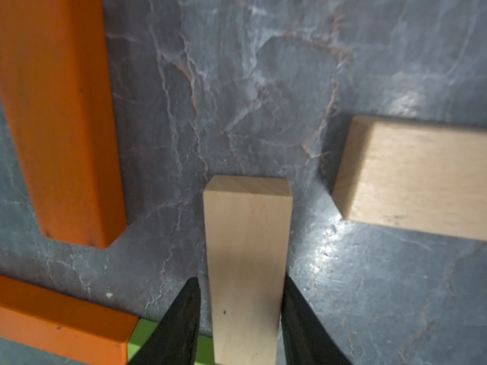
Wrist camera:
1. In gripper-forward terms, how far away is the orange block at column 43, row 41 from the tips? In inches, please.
0.4 inches
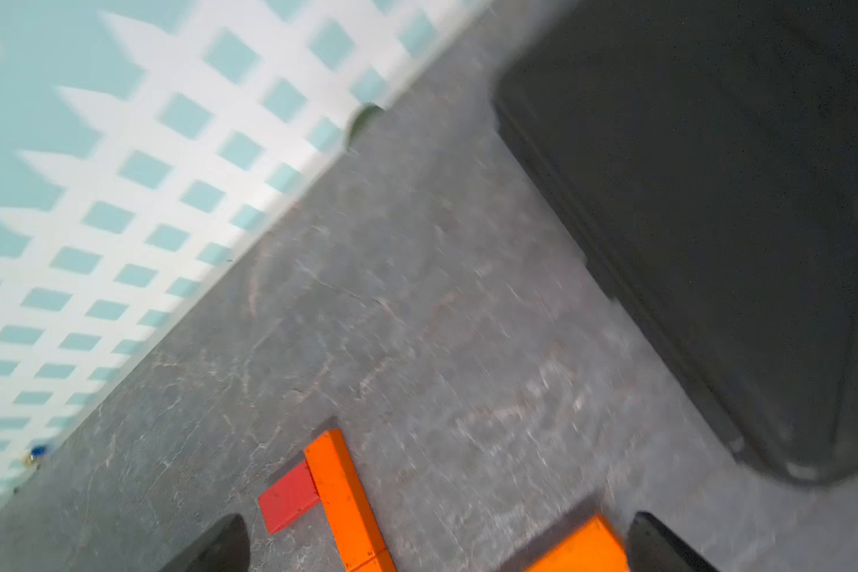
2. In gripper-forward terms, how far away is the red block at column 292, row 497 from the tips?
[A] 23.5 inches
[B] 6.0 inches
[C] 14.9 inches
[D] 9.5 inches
B
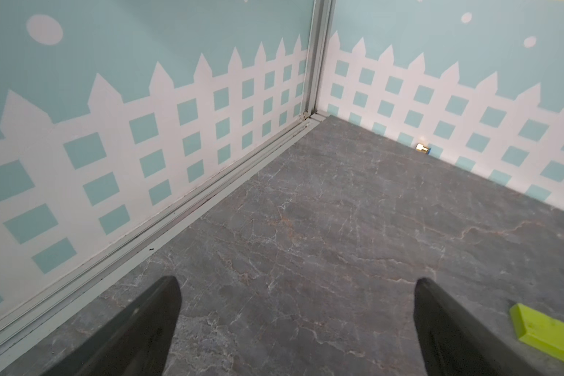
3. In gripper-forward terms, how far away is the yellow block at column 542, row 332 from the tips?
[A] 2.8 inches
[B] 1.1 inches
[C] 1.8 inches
A
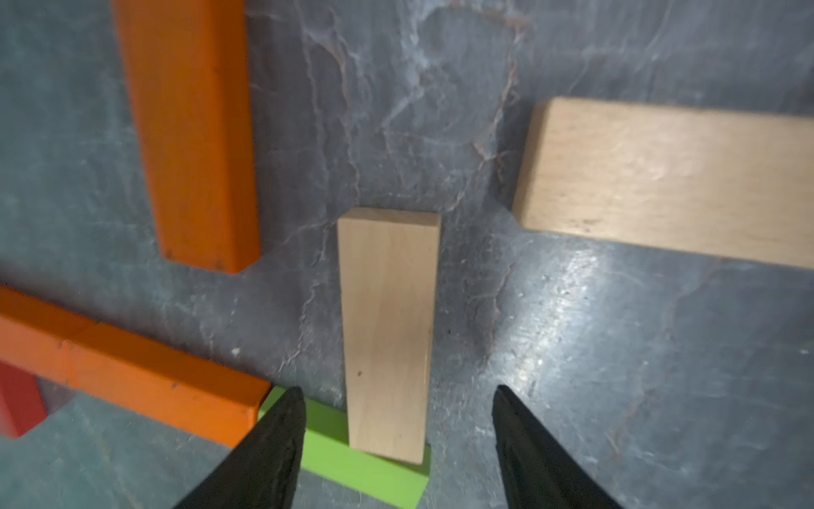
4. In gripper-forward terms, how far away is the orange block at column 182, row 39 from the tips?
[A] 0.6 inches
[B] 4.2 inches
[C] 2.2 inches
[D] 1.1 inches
D
